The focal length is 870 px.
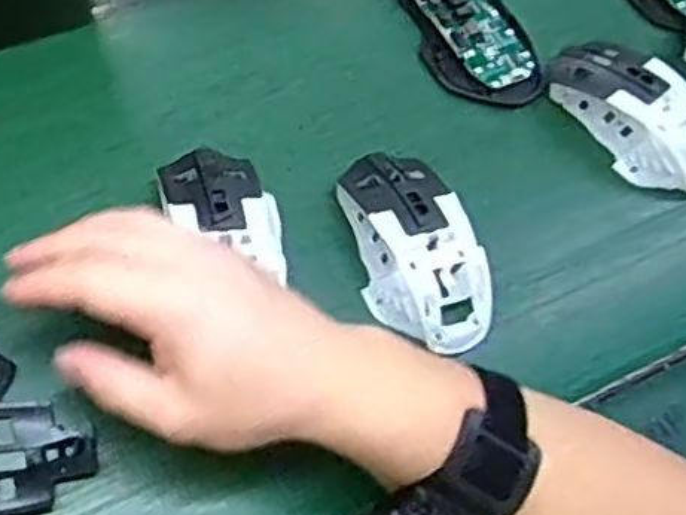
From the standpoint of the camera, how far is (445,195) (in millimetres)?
486

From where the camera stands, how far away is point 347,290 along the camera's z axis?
1.593 feet

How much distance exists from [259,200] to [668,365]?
0.242 m

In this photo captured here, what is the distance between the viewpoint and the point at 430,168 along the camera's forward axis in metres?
0.510

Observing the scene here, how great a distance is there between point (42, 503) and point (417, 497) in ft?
0.545

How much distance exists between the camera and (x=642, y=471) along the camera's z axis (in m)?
0.416

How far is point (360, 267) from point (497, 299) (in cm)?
7.8

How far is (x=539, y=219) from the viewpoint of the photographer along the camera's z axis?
53.1 cm

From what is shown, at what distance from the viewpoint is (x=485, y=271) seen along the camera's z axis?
487mm

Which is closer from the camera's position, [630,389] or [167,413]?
[167,413]

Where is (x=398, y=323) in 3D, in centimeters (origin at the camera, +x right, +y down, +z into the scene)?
(2.5, 3.4, 47.5)

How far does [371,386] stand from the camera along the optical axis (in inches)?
14.76

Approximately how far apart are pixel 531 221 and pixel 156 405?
0.264m

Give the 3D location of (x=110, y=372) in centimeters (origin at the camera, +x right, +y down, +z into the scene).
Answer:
(-10.0, 4.9, 36.4)

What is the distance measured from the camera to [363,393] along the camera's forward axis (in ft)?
1.220

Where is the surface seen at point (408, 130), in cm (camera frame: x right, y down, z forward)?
(3.6, -7.8, 54.0)

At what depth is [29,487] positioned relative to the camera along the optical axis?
0.389 m

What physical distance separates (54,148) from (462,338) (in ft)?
0.812

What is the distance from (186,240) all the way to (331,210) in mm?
138
